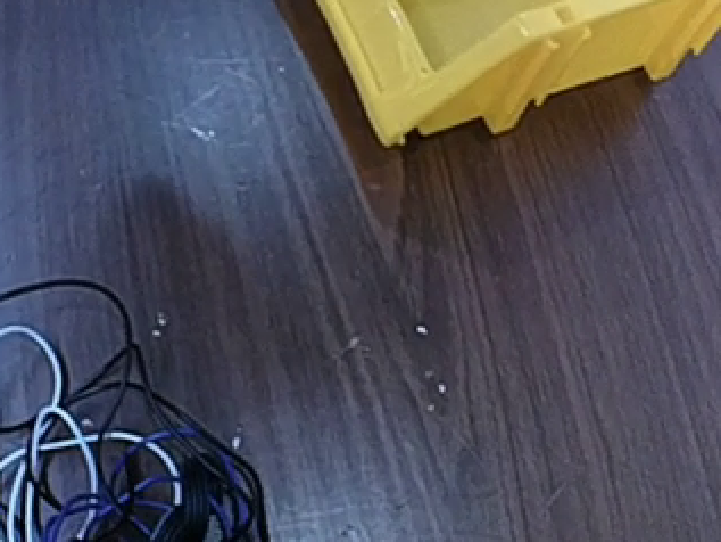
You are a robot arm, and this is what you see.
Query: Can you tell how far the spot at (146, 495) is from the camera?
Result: From the look of it, the spot at (146, 495) is 9.2 inches from the camera.
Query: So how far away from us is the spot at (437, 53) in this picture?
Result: Relative to the camera, the spot at (437, 53) sits at a depth of 12.2 inches.
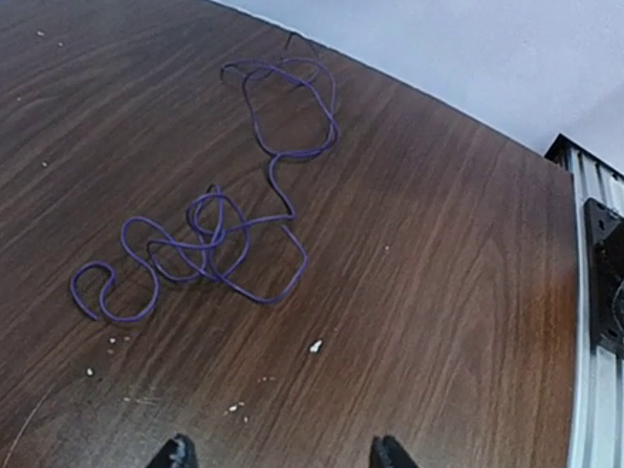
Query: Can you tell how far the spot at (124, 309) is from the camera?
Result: From the look of it, the spot at (124, 309) is 9.8 inches from the camera.
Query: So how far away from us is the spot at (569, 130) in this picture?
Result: Relative to the camera, the spot at (569, 130) sits at a depth of 21.1 inches.
